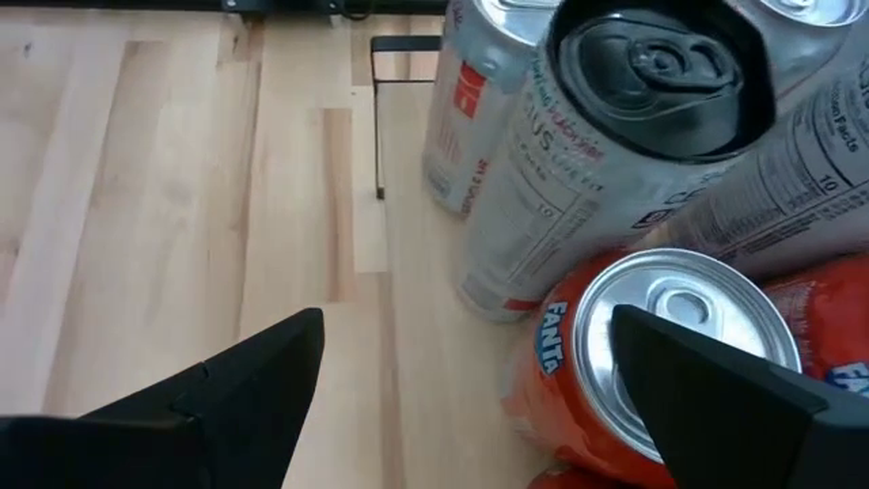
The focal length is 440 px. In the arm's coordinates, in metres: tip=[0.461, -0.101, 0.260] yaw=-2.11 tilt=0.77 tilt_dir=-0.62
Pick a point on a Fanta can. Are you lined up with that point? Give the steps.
Fanta can: pixel (557, 387)
Going straight down, the gripper lands at: (434, 380)
Gap right in the image: about 0.023 m
Gap up in the image: about -0.014 m
Image right, in the arm's axes = (cos(yaw), sin(yaw)) = (cos(-2.11), sin(-2.11)) = (-0.513, -0.858)
Image up, in the arm's axes = (-sin(yaw), cos(yaw)) = (0.858, -0.513)
Move = gap right * image right + gap up * image up = 0.023 * (-0.513, -0.858) + (-0.014) * (0.858, -0.513) = (-0.024, -0.013) m
Target = tip + move = (0.461, -0.101) + (-0.024, -0.013) = (0.437, -0.114) m
Length of the move = sqrt((-0.024)^2 + (-0.013)^2) = 0.027 m
Lined up (within 0.02 m)? 0.027 >= 0.02, so no
